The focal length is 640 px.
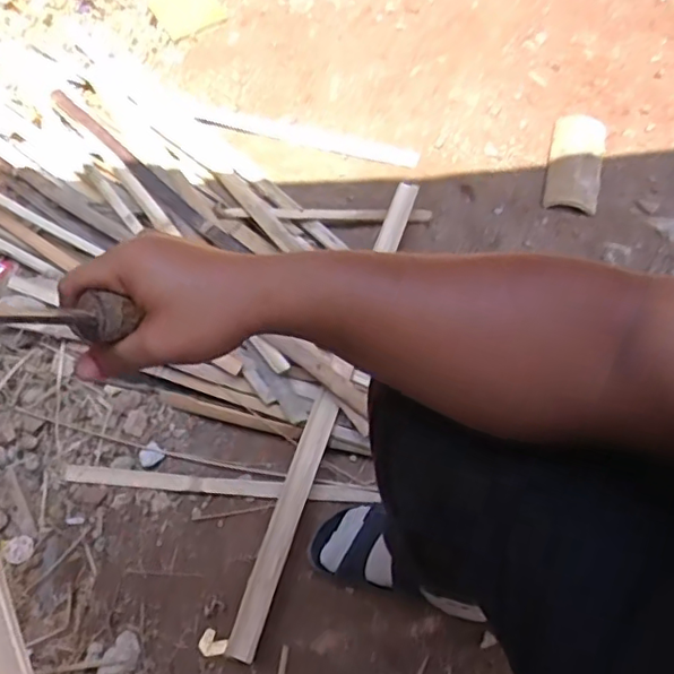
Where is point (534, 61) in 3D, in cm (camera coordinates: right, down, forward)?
(36.8, -50.8, 121.6)

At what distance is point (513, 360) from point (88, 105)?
106.5 cm

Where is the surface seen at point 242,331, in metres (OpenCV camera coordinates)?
(-0.056, -0.002, 0.387)

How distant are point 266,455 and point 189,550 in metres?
0.16

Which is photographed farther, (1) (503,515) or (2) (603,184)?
(2) (603,184)

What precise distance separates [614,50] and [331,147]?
1.891 ft

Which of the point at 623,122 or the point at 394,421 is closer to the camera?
the point at 394,421

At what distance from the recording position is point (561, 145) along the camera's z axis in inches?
42.48

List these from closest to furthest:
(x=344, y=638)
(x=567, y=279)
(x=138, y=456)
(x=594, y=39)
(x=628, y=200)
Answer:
(x=567, y=279) → (x=344, y=638) → (x=138, y=456) → (x=628, y=200) → (x=594, y=39)

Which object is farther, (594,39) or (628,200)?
(594,39)

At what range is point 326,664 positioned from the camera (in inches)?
29.39

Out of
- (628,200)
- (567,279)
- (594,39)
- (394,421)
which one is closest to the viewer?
(567,279)

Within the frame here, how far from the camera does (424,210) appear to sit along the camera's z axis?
1.05m

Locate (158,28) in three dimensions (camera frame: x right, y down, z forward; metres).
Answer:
(-0.350, -0.606, 1.343)

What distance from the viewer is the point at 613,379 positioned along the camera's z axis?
35.8cm

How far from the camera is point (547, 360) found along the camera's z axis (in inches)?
14.44

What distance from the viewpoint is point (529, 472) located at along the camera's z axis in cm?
39.8

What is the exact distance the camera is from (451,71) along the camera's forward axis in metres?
1.23

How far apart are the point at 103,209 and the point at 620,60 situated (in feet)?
3.14

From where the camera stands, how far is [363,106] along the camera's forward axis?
1.17 m

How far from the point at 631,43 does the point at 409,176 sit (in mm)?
518

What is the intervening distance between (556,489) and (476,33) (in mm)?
1128

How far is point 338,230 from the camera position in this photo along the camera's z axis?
105.4 cm
